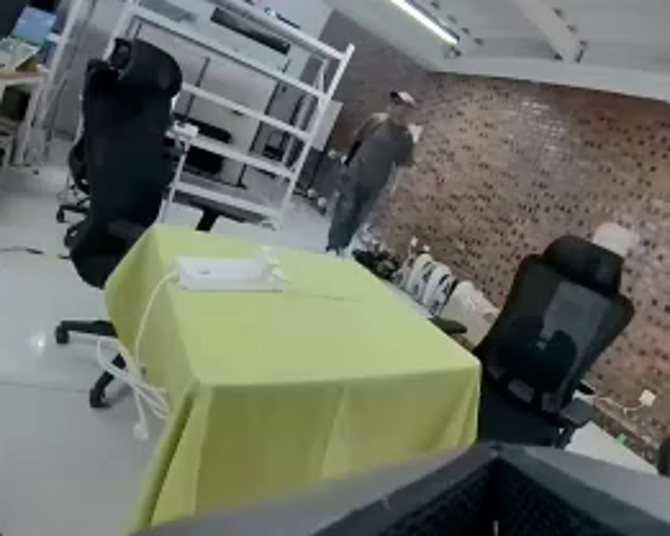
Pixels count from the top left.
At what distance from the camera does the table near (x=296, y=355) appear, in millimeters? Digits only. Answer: 653
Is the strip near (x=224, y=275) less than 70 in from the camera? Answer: yes
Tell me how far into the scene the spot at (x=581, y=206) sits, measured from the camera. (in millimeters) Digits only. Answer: 2594
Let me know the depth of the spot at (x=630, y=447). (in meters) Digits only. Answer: 1.940
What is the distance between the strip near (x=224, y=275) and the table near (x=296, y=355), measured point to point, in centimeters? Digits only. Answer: 22.8
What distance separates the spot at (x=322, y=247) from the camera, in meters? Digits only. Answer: 4.161
